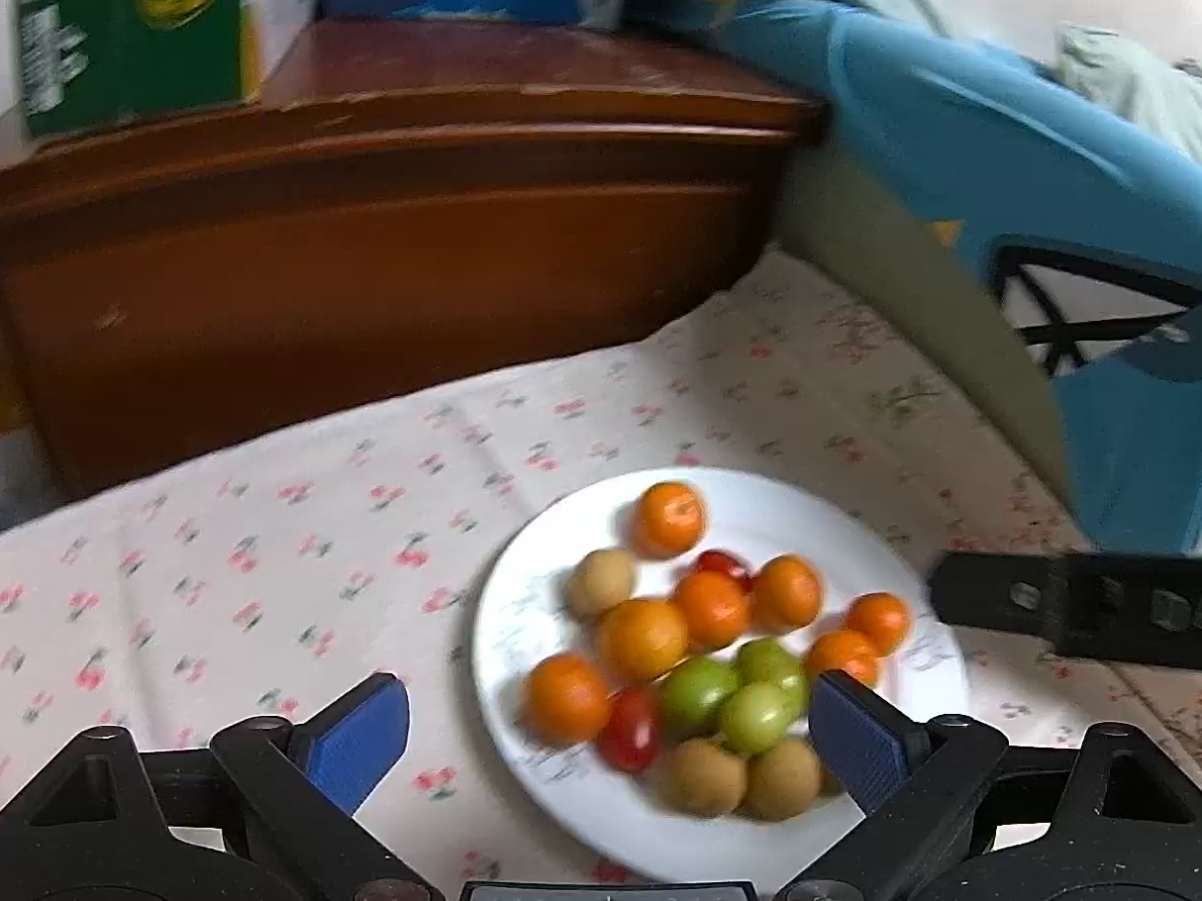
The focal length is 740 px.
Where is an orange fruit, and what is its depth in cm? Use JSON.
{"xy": [710, 600], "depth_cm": 28.9}
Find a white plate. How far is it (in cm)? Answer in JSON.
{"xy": [759, 520], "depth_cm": 35.3}
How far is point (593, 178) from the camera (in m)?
0.373
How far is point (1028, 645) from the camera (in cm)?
31.1
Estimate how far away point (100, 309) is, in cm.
30.3
